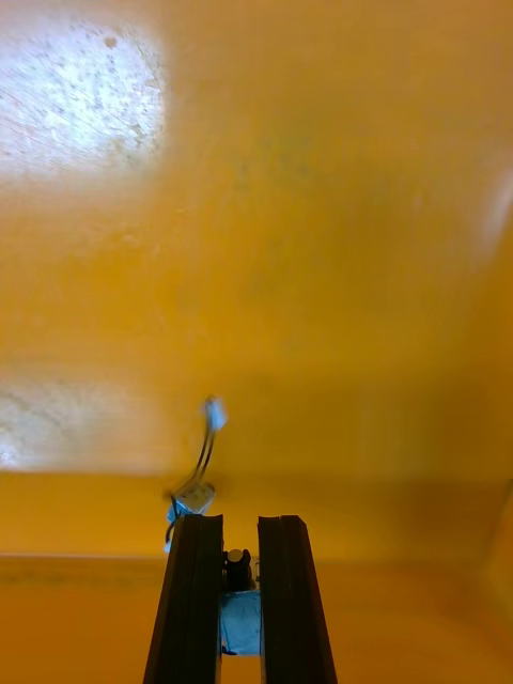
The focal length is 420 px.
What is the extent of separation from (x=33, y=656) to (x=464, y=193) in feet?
0.78

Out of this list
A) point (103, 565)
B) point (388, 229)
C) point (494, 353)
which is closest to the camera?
point (388, 229)

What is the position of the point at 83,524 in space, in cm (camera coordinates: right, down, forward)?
(-7.5, 8.9, 19.3)

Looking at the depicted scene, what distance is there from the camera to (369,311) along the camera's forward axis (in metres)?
0.16

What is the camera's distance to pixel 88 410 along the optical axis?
0.17m

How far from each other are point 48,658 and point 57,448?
8.0 cm

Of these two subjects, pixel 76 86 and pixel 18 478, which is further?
pixel 18 478

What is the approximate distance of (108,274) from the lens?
15.1 cm

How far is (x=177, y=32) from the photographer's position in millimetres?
125

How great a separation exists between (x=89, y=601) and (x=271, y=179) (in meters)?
0.19

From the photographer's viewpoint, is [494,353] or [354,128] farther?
[494,353]

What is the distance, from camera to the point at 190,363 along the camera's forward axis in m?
0.17

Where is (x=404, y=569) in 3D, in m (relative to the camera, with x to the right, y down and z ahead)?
(0.080, 0.120, 0.211)

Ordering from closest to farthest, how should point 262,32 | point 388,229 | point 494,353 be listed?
1. point 262,32
2. point 388,229
3. point 494,353

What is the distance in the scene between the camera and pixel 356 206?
0.15 metres

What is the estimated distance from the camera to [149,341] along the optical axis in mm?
161

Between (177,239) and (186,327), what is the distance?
0.108ft

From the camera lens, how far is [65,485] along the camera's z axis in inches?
7.28

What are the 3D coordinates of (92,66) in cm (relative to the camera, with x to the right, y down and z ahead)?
(-4.7, -8.1, 12.7)

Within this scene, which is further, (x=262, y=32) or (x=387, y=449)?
(x=387, y=449)

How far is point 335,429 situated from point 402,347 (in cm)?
4.5

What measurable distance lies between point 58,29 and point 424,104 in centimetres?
11.6

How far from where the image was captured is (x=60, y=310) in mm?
155
